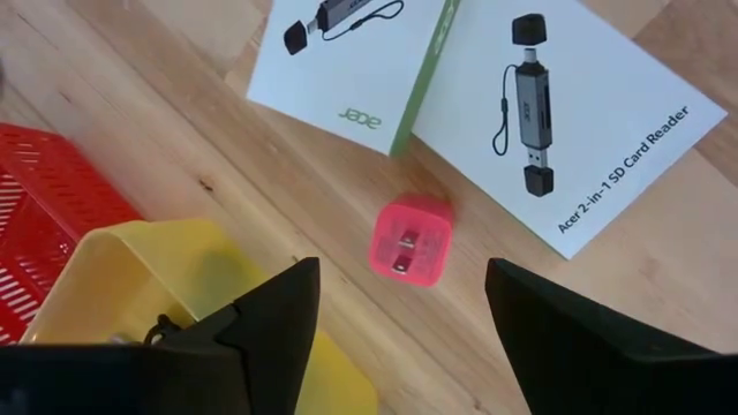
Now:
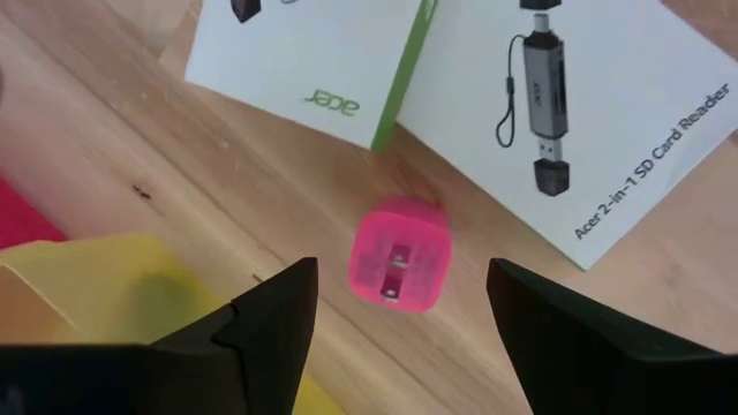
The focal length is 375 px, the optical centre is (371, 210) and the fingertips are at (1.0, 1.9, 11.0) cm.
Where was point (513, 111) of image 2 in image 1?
[507, 126]
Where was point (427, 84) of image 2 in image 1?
[437, 104]
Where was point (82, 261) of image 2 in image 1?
[165, 237]
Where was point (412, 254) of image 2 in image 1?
[420, 239]
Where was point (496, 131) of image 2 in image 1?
[492, 142]
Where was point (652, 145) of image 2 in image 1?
[623, 156]
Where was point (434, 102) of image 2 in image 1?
[442, 118]
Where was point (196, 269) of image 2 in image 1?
[247, 249]
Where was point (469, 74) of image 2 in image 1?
[471, 96]
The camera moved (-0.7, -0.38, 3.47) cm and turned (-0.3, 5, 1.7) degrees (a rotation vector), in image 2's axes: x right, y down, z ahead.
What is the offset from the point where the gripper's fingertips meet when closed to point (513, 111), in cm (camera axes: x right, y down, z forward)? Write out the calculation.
Same point in image 1: (507, 126)
Lens distortion: small
Corrected for the turn = (507, 126) rotated by (0.3, -5, -1.7) degrees = (469, 123)
Disparity in x = 469 - 513 = -44 px
Pixels from centre = 469 - 371 = 98 px
Depth = (focal length * move right - pixels from centre * move ahead) / disparity = (375 * (-0.7) - 98 * 3.47) / (-44) = (-262.5 - 340.06) / (-44) = -602.56 / (-44) = 13.7 cm
Right of the camera = (x - centre x) * depth / focal length = (513 - 371) * 13.7 / 375 = 5.2 cm
Down from the camera = (y - centre y) * depth / focal length = (111 - 210) * 13.7 / 375 = -3.6 cm
From the fingertips = (right, down, depth) - fingertips = (5.2, -3.6, 13.7) - (1.0, 1.9, 11.0) = (4.2, -5.5, 2.7) cm
Between the fingers? no
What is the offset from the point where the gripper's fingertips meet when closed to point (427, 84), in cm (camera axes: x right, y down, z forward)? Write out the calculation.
Same point in image 1: (437, 104)
Lens distortion: small
Corrected for the turn = (437, 104) rotated by (0.3, -5, -1.7) degrees = (401, 102)
Disparity in x = 401 - 427 = -26 px
Pixels from centre = 401 - 371 = 30 px
Depth = (focal length * move right - pixels from centre * move ahead) / disparity = (375 * (-0.7) - 30 * 3.47) / (-26) = (-262.5 - 104.1) / (-26) = -366.6 / (-26) = 14.1 cm
Right of the camera = (x - centre x) * depth / focal length = (427 - 371) * 14.1 / 375 = 2.1 cm
Down from the camera = (y - centre y) * depth / focal length = (84 - 210) * 14.1 / 375 = -4.7 cm
From the fingertips = (right, down, depth) - fingertips = (2.1, -4.7, 14.1) - (1.0, 1.9, 11.0) = (1.1, -6.6, 3.1) cm
Between the fingers? no
